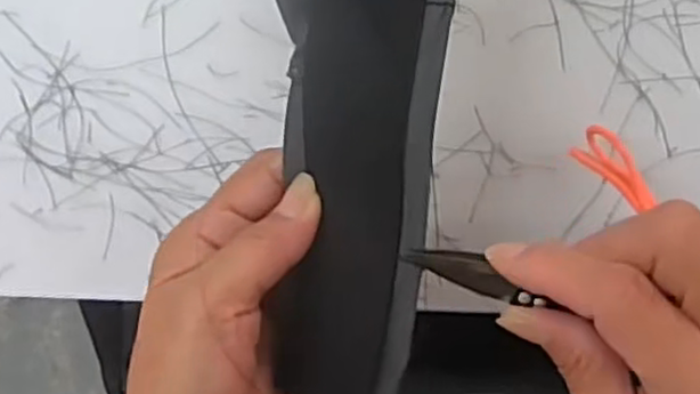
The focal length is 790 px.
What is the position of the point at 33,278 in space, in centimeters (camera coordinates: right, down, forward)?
(-14.6, 3.6, 37.4)

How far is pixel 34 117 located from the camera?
353 millimetres

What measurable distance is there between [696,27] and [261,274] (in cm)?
21.9

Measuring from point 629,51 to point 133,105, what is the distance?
218 millimetres

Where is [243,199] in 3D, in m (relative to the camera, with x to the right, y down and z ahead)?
(-0.035, 0.000, 0.264)

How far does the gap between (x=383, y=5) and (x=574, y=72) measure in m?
0.13

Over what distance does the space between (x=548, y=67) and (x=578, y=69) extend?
1.3 centimetres

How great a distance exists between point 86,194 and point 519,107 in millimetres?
197

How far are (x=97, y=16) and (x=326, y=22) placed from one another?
0.459 feet

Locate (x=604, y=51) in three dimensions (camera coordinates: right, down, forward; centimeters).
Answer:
(11.0, -6.3, 33.6)

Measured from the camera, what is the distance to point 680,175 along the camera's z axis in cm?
34.6

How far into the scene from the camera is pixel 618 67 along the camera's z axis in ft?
1.11

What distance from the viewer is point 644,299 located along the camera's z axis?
20.6 cm

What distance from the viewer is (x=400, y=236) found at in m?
0.24

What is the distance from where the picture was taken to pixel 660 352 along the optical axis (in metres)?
0.20

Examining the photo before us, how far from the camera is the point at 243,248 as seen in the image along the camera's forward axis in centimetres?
24.2

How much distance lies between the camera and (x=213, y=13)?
0.34 m

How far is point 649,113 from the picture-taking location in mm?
342
